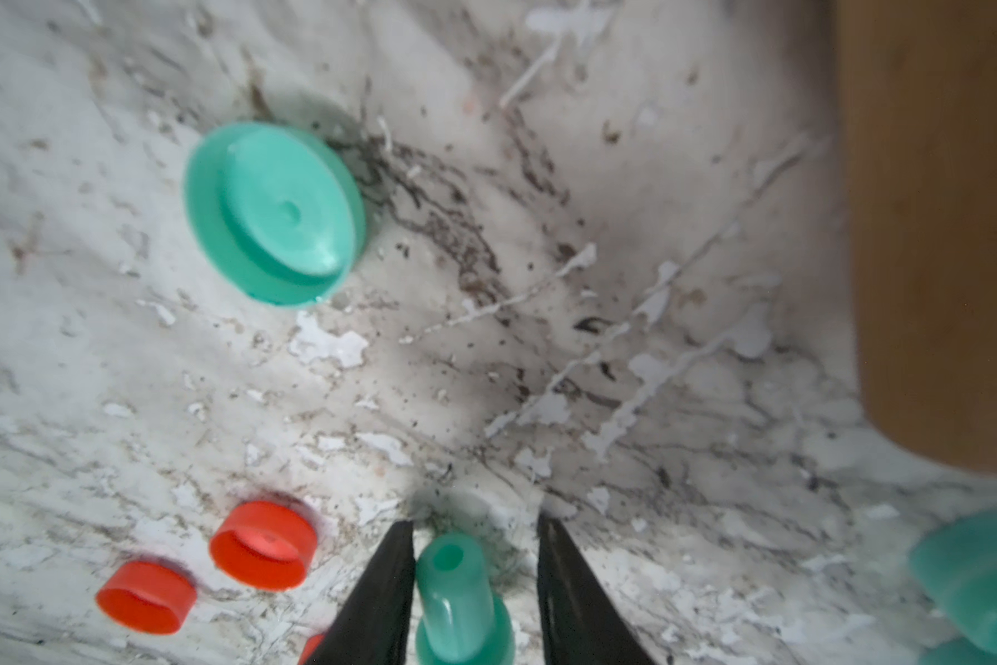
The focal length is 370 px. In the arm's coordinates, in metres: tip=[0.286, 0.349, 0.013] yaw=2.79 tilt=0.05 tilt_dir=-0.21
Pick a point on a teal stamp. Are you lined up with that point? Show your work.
Teal stamp: pixel (458, 602)
Where the gripper would land: (468, 545)
Error right in the image ≈ -0.002 m
Error up in the image ≈ -0.002 m
Image right, in the arm's axes = (cos(yaw), sin(yaw)) = (cos(2.79), sin(2.79)) = (-0.939, 0.344)
Image up, in the arm's axes = (-sin(yaw), cos(yaw)) = (-0.344, -0.939)
Move = error right * image right + error up * image up = -0.002 * (-0.939, 0.344) + (-0.002) * (-0.344, -0.939) = (0.003, 0.001) m
Target = tip + move = (0.286, 0.349) + (0.003, 0.001) = (0.289, 0.350) m
Length of the move = sqrt(0.003^2 + 0.001^2) = 0.003 m
Lined up (within 0.02 m)? 0.003 < 0.02, so yes
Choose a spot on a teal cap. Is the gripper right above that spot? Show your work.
Teal cap: pixel (275, 210)
Where the gripper would land: (468, 545)
Error right in the image ≈ -0.033 m
Error up in the image ≈ 0.076 m
Image right, in the arm's axes = (cos(yaw), sin(yaw)) = (cos(2.79), sin(2.79)) = (-0.939, 0.344)
Image up, in the arm's axes = (-sin(yaw), cos(yaw)) = (-0.344, -0.939)
Move = error right * image right + error up * image up = -0.033 * (-0.939, 0.344) + 0.076 * (-0.344, -0.939) = (0.005, -0.083) m
Target = tip + move = (0.286, 0.349) + (0.005, -0.083) = (0.291, 0.266) m
Length of the move = sqrt(0.005^2 + (-0.083)^2) = 0.083 m
Lined up (within 0.02 m)? 0.083 >= 0.02, so no
